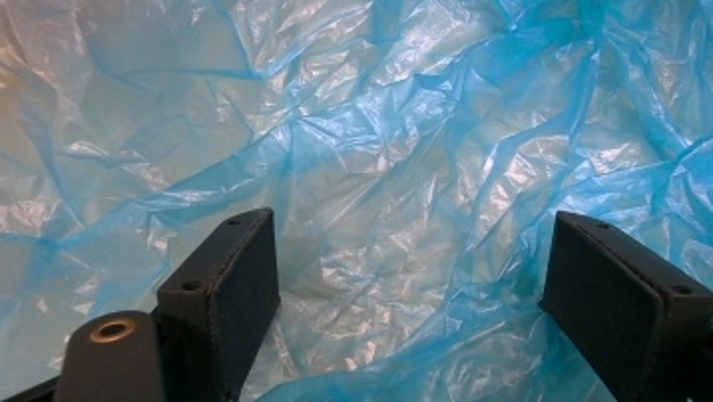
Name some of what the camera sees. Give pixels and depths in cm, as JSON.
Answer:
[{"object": "blue plastic bag", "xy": [383, 152], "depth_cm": 12.8}]

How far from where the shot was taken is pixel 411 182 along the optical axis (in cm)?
12.2

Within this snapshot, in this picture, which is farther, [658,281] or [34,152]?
[34,152]

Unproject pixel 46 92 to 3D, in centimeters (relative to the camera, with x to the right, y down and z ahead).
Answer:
(-10.2, -3.6, 14.7)

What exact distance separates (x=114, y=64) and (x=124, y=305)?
0.292ft

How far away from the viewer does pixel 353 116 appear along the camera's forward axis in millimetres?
135

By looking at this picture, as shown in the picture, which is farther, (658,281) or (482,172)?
(482,172)

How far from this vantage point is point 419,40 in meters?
0.150

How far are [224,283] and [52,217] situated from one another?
0.084 meters

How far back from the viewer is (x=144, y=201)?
0.123m

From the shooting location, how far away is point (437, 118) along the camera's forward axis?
0.133 m

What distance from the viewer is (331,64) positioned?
0.149 meters

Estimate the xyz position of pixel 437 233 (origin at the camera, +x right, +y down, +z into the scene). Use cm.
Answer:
(2.1, 0.9, 11.3)

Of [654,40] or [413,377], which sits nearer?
[413,377]

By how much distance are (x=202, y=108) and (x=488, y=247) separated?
9.8 centimetres

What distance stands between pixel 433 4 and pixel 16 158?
0.479 ft

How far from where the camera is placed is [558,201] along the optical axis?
117mm

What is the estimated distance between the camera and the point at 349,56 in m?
0.150
